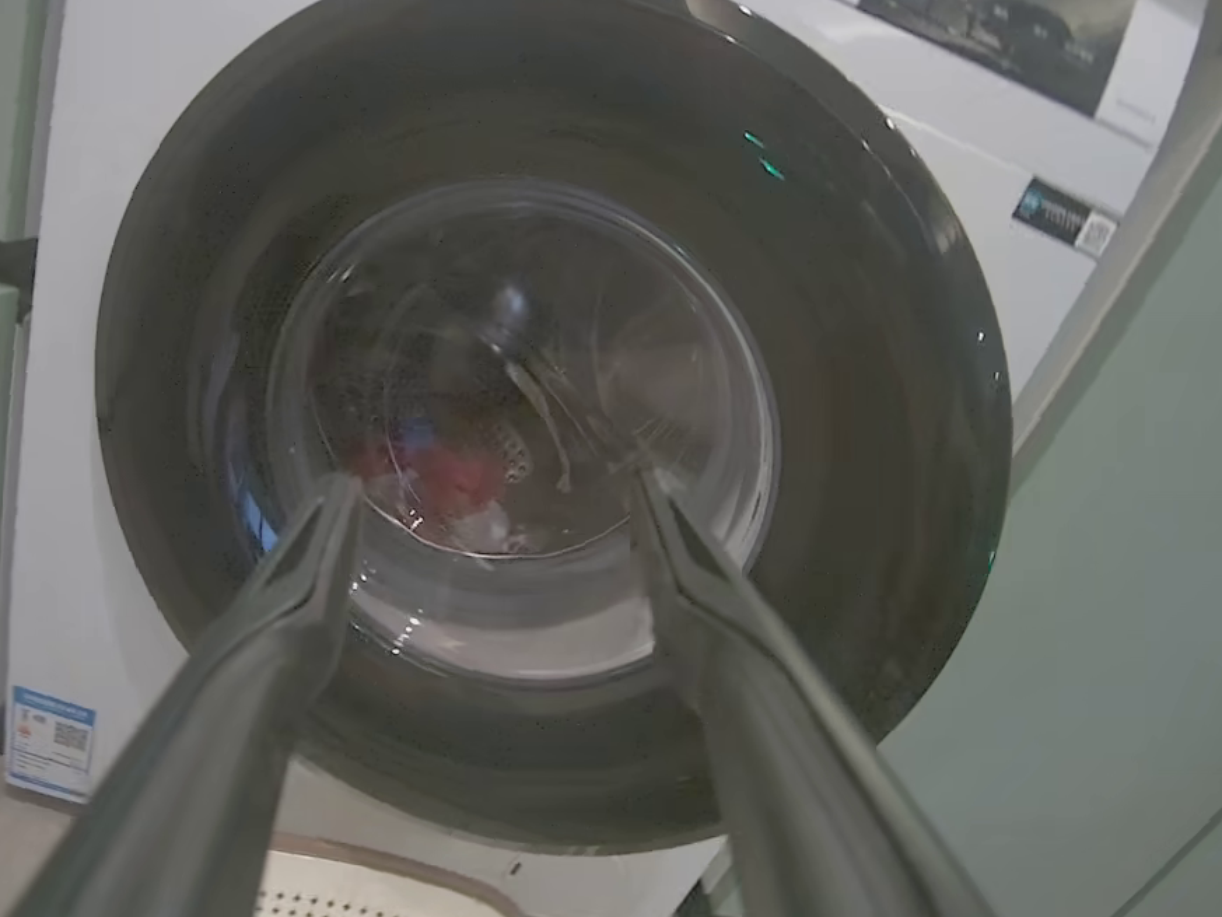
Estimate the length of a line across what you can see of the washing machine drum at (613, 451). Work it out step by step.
Physical size ≈ 47.7 cm
Edge pixels: (214, 79), (899, 718)
Size in the image = √((899 − 214)² + (718 − 79)²) = 937 px
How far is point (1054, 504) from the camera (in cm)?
45.6
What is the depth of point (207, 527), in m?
0.442
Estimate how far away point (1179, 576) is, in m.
0.479
